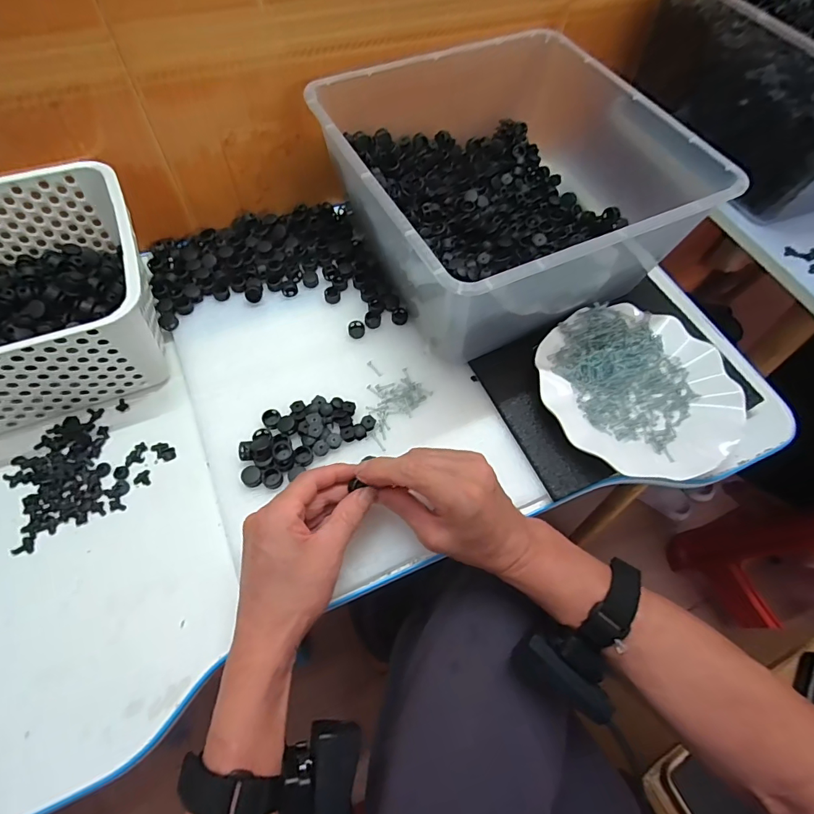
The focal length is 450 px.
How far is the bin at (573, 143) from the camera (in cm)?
47.0
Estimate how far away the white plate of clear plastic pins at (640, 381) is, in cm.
43.2
